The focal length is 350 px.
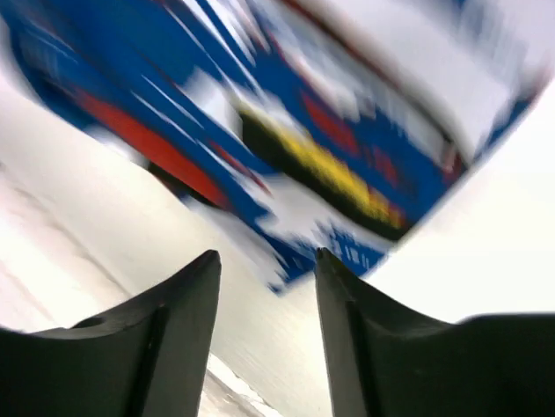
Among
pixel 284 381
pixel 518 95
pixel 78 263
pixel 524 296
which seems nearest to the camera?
pixel 518 95

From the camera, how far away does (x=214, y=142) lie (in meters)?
0.199

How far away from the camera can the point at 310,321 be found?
0.245 metres

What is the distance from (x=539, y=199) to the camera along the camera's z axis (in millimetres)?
181

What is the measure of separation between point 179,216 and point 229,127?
0.336 feet

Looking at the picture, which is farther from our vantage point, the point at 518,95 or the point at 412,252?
the point at 412,252

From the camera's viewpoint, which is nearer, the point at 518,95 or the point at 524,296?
the point at 518,95

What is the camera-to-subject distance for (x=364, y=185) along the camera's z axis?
7.16 inches

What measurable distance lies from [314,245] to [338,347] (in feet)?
0.396

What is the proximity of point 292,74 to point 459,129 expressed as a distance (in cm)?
8.1

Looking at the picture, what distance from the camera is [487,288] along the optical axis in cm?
20.0

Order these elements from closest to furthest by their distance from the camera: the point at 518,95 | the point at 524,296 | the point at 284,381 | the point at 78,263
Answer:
the point at 518,95 → the point at 524,296 → the point at 284,381 → the point at 78,263

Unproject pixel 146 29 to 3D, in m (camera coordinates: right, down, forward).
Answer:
(-0.070, -0.096, 0.186)

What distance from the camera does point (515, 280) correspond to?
19.4 cm

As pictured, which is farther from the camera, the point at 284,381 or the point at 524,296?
the point at 284,381

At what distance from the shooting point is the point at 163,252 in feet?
0.915

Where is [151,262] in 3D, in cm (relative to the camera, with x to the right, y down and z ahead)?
(-10.3, 4.4, 28.5)

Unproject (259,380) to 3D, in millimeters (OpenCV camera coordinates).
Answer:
(-14, 136, 272)

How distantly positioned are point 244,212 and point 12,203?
260 millimetres

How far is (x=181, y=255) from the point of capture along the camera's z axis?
0.895 ft

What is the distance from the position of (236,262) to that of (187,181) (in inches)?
2.84

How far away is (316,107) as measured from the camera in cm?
16.8

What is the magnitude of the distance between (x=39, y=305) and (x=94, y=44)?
0.922ft
